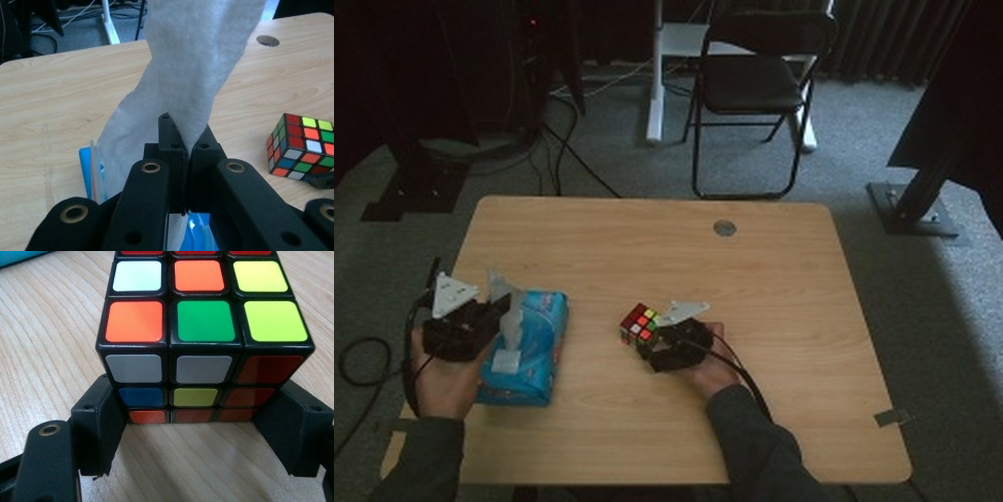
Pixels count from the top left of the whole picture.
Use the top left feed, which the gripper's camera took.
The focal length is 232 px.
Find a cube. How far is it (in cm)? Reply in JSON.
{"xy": [305, 147], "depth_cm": 24.7}
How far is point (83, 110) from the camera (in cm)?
35.8
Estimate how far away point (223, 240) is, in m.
0.071
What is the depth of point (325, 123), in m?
0.274
